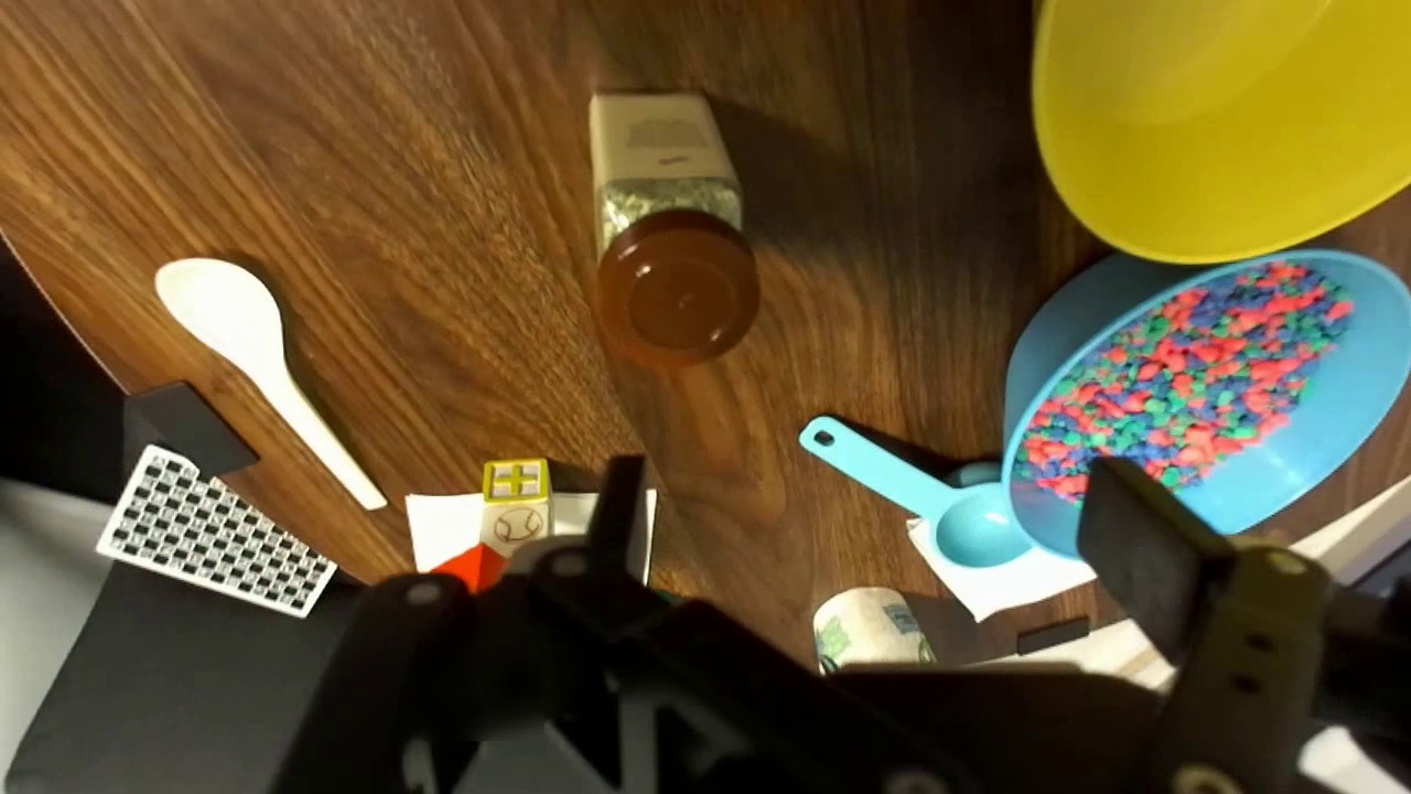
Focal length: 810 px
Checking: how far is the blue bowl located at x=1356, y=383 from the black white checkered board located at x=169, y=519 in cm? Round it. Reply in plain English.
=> It comes to 137 cm.
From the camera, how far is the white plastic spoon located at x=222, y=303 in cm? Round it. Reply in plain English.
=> Maybe 31 cm.
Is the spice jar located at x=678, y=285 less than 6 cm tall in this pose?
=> no
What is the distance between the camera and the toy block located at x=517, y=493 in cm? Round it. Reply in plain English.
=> The depth is 37 cm.
